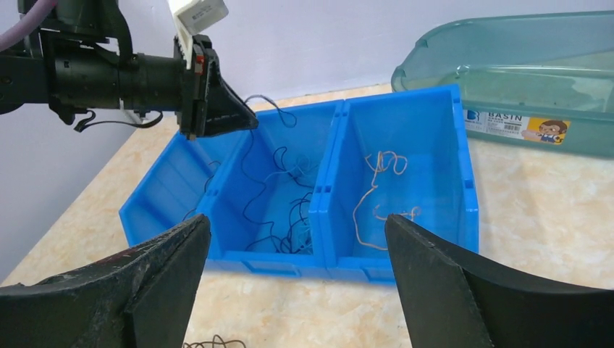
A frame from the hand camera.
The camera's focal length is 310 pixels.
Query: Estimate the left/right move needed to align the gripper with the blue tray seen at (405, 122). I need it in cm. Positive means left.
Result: -14.6
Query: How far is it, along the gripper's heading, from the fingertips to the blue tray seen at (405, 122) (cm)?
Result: 26.7
